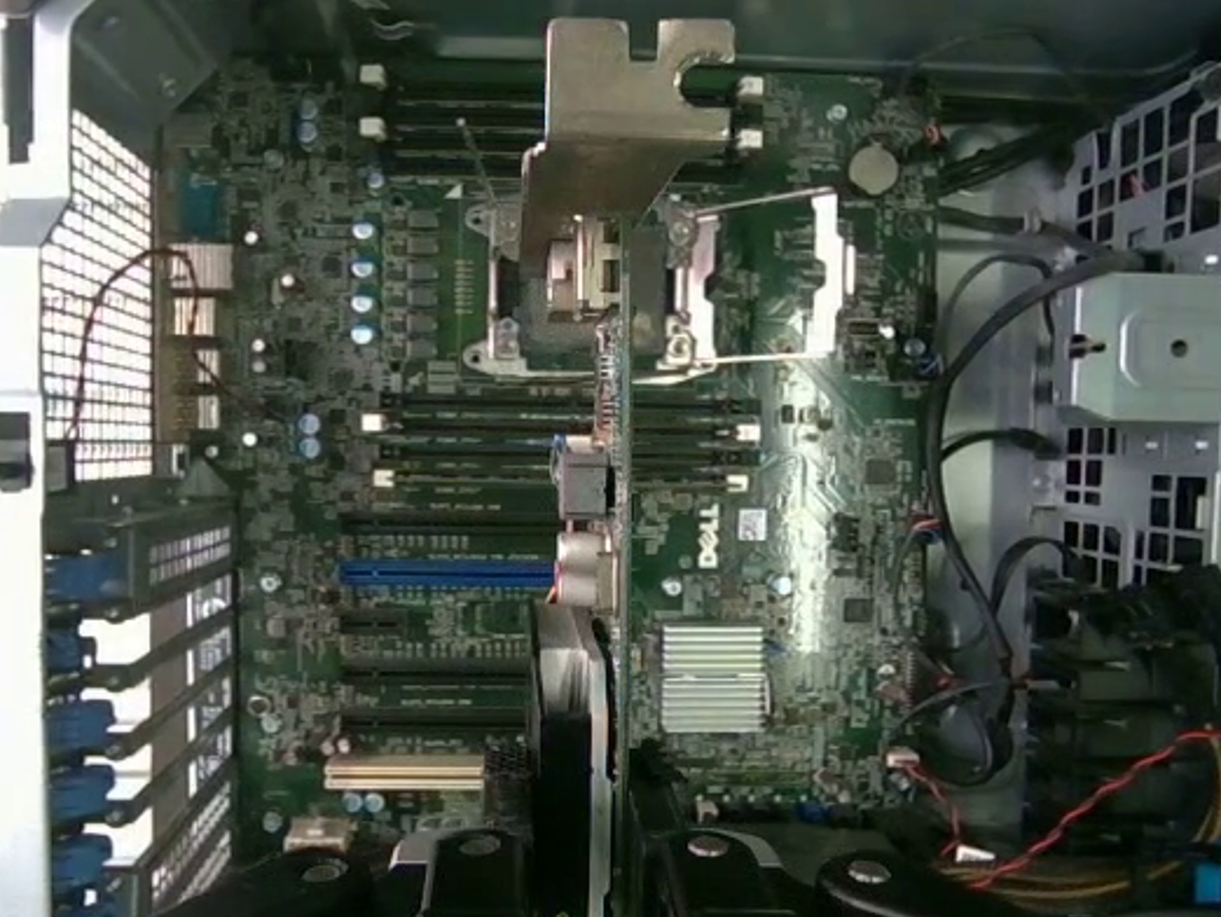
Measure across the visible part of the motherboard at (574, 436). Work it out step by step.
True size ≈ 29.2 cm
Edges: (204, 459), (919, 415)
Size in the image = √((919 − 204)² + (459 − 415)²) = 716 px
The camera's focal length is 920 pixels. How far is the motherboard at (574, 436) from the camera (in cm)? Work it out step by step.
Depth = focal length × true size ÷ size in the image = 920 × 29.2 ÷ 716 = 37.5 cm
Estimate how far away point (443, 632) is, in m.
0.38
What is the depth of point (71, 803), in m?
0.25
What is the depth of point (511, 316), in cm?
37.1
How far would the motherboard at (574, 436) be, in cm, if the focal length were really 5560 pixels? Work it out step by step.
Depth = focal length × true size ÷ size in the image = 5560 × 29.2 ÷ 716 = 226.7 cm
